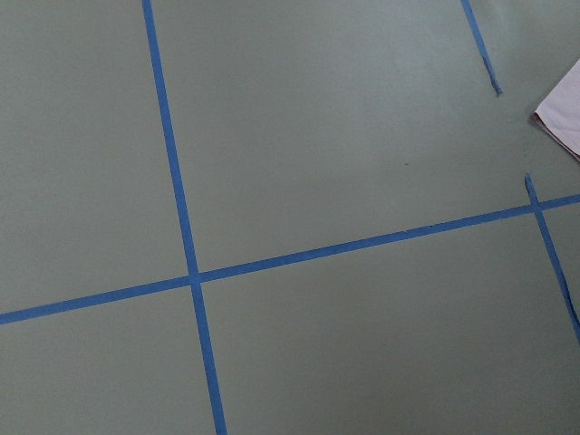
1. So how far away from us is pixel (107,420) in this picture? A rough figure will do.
40 cm
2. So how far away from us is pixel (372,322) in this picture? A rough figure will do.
45 cm
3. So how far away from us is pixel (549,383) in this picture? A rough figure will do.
45 cm
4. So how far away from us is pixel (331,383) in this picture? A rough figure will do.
43 cm
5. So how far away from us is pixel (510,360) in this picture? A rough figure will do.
45 cm
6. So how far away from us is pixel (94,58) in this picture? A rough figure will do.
47 cm
